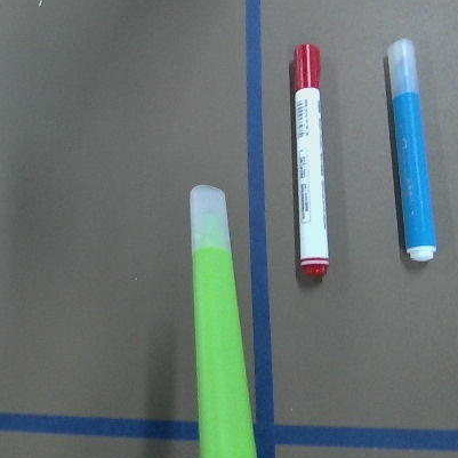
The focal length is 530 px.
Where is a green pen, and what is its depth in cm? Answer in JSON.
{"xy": [224, 408], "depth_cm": 16.1}
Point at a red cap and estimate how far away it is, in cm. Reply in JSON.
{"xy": [308, 53], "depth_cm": 33.5}
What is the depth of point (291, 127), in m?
0.34
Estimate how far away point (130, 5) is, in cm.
38.5
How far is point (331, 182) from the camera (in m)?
0.32
